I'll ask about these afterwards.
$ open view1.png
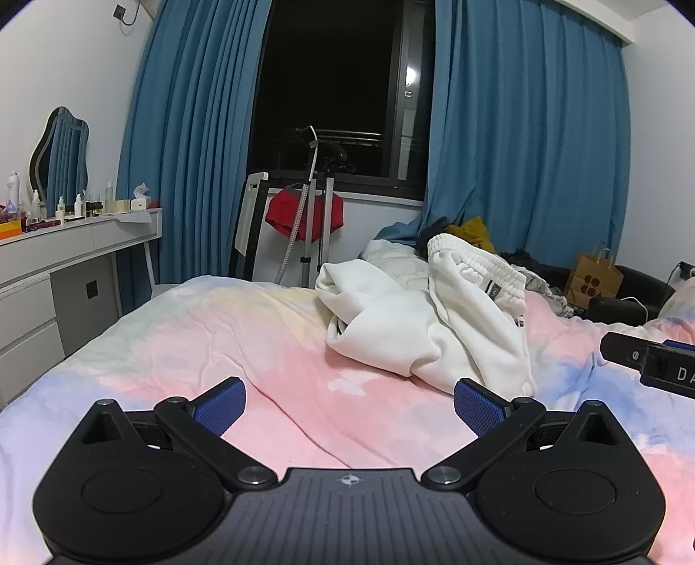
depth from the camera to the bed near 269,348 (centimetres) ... 44.8
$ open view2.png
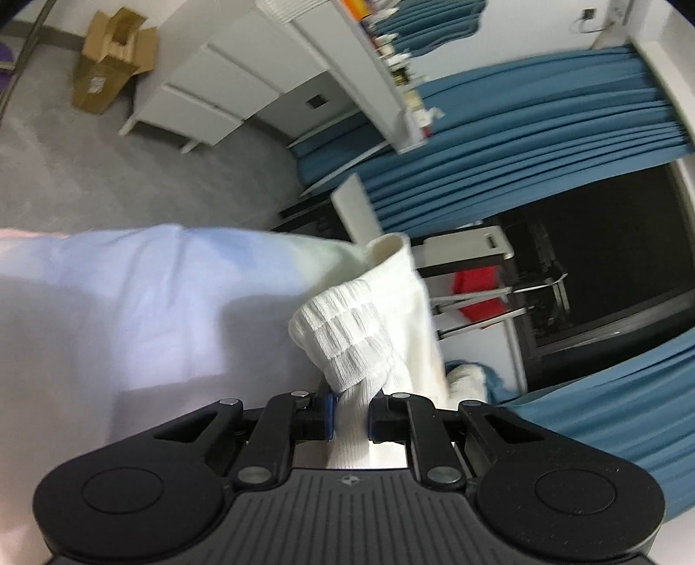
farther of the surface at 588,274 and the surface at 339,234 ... surface at 588,274
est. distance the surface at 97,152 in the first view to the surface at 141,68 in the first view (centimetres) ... 68.6
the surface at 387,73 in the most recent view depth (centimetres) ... 94.6
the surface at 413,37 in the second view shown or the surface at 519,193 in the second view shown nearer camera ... surface at 413,37 in the second view shown
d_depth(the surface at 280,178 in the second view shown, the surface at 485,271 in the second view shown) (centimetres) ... 26.0
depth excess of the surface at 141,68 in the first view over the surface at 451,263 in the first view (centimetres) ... 91.7
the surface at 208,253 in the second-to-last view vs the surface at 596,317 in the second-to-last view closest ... surface at 596,317 in the second-to-last view
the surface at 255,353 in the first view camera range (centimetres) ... 42.9
